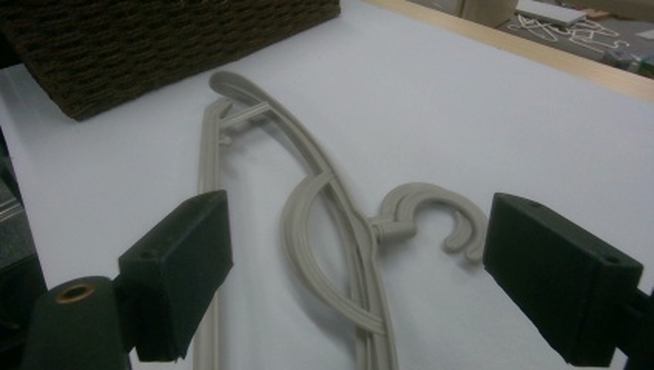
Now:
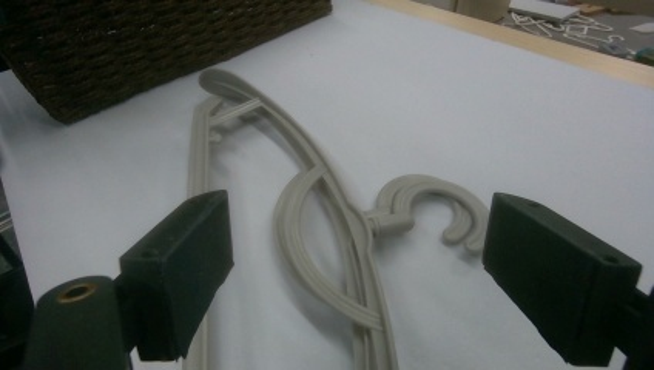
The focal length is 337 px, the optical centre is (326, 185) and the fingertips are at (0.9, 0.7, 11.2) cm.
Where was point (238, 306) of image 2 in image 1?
[245, 306]
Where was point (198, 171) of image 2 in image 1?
[208, 173]
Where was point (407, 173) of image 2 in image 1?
[411, 181]
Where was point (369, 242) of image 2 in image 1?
[373, 248]
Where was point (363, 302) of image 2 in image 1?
[366, 307]
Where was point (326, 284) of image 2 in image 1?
[330, 288]
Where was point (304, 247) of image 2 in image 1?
[311, 251]
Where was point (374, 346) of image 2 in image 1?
[376, 349]
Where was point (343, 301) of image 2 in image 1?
[347, 305]
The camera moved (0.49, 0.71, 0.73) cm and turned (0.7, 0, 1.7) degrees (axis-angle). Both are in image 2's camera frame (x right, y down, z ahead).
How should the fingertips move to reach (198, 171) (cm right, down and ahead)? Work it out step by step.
Same point in image 1: (208, 173)
Lens distortion: small
Without the rotation = (208, 173) rotated by (-0.7, 0, -1.7) degrees = (208, 181)
Disparity in x = 208 - 198 = 10 px
Pixels from centre = 208 - 326 = -118 px
Depth = (focal length * move right - pixels from centre * move ahead) / disparity = (337 * 0.49 - (-118) * 0.73) / 10 = (165.13 - (-86.14)) / 10 = 251.27 / 10 = 25.1 cm
Right of the camera = (x - centre x) * depth / focal length = (198 - 326) * 25.1 / 337 = -9.5 cm
Down from the camera = (y - centre y) * depth / focal length = (171 - 185) * 25.1 / 337 = -1.0 cm
Offset = (right, down, depth) - fingertips = (-9.5, -1.0, 25.1) - (0.9, 0.7, 11.2) = (-10.4, -1.7, 13.9) cm
Would the fingertips close on that exact spot? no
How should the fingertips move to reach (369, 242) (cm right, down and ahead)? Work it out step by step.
Same point in image 1: (373, 248)
Lens distortion: small
Without the rotation = (373, 248) rotated by (-0.7, 0, -1.7) degrees = (375, 251)
Disparity in y = 251 - 242 = 9 px, too small to triangulate
Estimated depth ~ 20.1 cm
Right of the camera = (x - centre x) * depth / focal length = (369 - 326) * 20.1 / 337 = 2.6 cm
Down from the camera = (y - centre y) * depth / focal length = (242 - 185) * 20.1 / 337 = 3.4 cm
Offset = (right, down, depth) - fingertips = (2.6, 3.4, 20.1) - (0.9, 0.7, 11.2) = (1.7, 2.7, 8.9) cm
Would the fingertips close on that exact spot? no
